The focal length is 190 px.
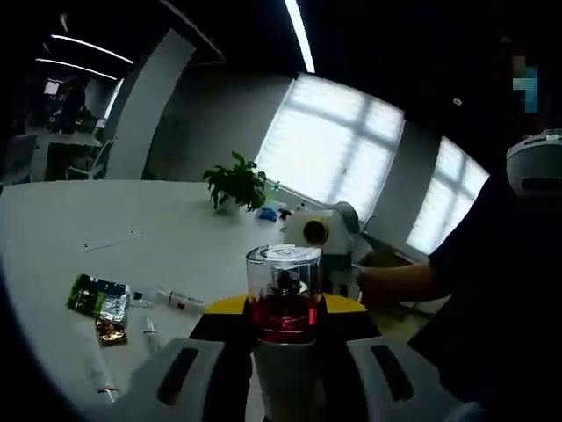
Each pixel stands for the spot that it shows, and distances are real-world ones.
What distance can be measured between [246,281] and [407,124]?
9.276ft

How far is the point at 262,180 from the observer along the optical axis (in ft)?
3.934

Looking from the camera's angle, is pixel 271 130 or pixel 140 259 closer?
pixel 140 259

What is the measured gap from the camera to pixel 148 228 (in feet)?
1.834

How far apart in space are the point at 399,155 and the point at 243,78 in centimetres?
275.2

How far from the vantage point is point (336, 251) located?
0.606 feet

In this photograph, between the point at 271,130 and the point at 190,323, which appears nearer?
the point at 190,323

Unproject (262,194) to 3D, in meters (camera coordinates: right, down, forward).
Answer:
(-0.131, -0.095, 1.116)

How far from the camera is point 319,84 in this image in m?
2.340

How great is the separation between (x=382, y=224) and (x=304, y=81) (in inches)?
95.91

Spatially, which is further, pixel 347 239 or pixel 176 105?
pixel 176 105

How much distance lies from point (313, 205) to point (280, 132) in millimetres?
1156

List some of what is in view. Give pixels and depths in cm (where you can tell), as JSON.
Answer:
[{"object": "desk", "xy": [105, 220]}, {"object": "small tube", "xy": [180, 301], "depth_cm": 33.0}, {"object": "green sachet", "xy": [99, 294]}, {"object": "potted plant", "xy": [235, 185], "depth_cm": 99.5}]

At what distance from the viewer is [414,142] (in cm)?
205.0

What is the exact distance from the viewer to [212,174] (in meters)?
1.043

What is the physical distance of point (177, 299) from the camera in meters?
0.329

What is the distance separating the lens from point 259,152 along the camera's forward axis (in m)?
2.579

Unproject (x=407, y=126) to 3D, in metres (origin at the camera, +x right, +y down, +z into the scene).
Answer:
(1.785, -1.220, 2.047)
